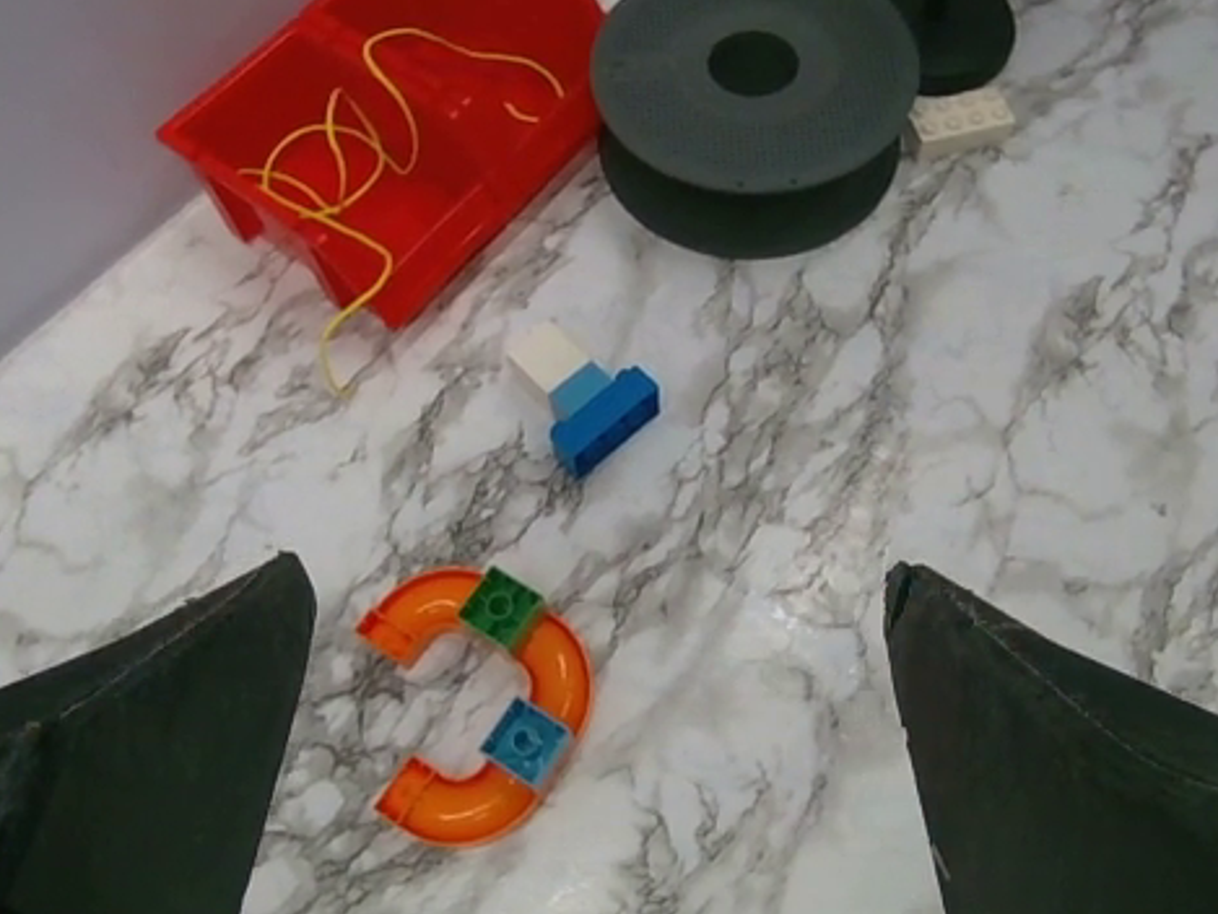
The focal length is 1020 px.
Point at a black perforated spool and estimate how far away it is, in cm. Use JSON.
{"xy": [754, 74], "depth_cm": 63.2}
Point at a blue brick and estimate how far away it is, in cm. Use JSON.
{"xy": [531, 738], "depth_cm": 48.6}
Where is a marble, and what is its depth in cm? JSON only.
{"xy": [1125, 372], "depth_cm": 58.9}
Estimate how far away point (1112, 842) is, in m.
0.080
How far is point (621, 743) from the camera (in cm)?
51.1
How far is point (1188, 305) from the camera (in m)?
0.606
